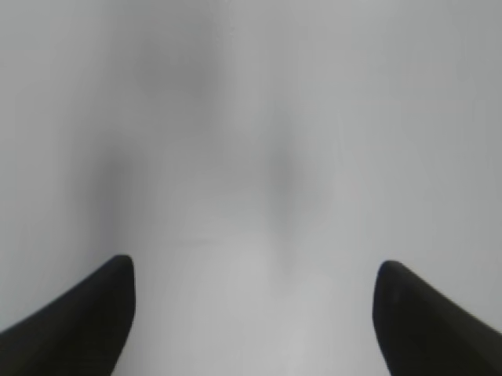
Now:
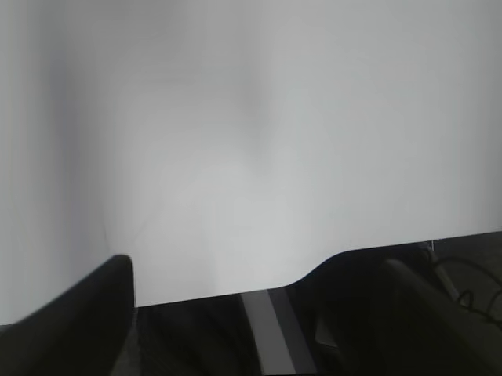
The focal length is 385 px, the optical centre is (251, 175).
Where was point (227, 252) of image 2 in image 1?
out of view
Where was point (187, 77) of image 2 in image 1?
[221, 240]
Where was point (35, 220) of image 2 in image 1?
out of view
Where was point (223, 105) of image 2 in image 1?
[260, 273]
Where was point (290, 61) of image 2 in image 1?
[338, 225]
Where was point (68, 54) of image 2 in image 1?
[94, 214]
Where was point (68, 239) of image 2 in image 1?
out of view
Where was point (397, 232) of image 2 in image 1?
out of view
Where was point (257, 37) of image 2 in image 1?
[301, 199]
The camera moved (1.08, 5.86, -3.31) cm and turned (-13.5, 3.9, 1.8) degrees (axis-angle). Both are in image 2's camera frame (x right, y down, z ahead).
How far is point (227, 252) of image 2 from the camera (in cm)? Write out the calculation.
Match in image 1: out of view, so can't triangulate
Depth by eye ≈ 32.3 cm
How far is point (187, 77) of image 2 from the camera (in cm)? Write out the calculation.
Match in image 1: (221, 240)
Lens distortion: small
Without the rotation = (221, 240) rotated by (13.5, -3.9, -1.8) degrees = (195, 150)
Parallax in y = 150 - 77 = 73 px
Pixels from centre = 150 - 175 = -25 px
Depth = (focal length · move down - pixels from centre · move ahead) / parallax = (385 · 5.86 - (-25) · (-3.31)) / 73 = (2256.1 - 82.75) / 73 = 2173.35 / 73 = 29.8 cm
